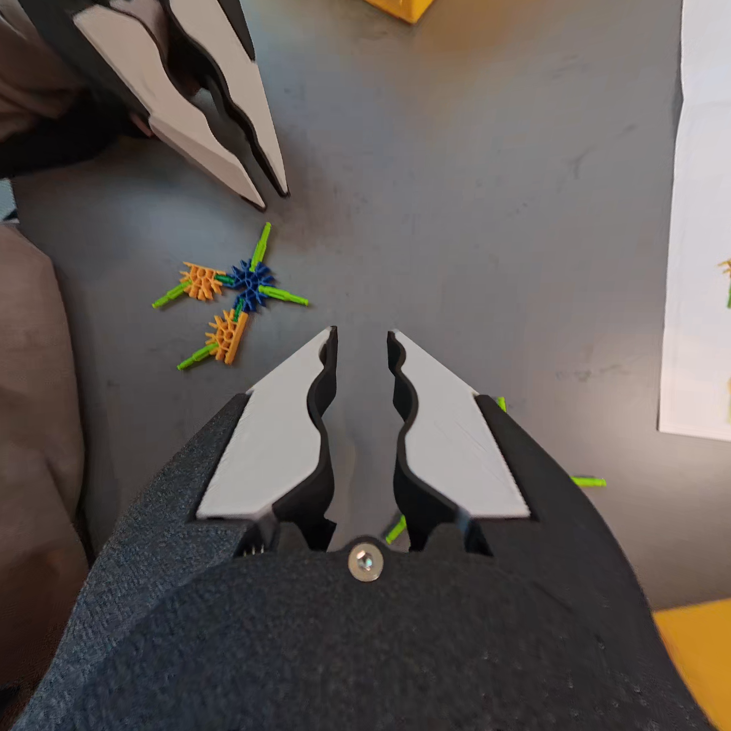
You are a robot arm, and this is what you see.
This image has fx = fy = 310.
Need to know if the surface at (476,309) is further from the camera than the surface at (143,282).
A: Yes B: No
B
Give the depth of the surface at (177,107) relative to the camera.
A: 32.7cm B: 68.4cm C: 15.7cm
C
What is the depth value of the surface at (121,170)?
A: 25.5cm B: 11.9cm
A
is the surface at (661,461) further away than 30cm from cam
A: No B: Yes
A
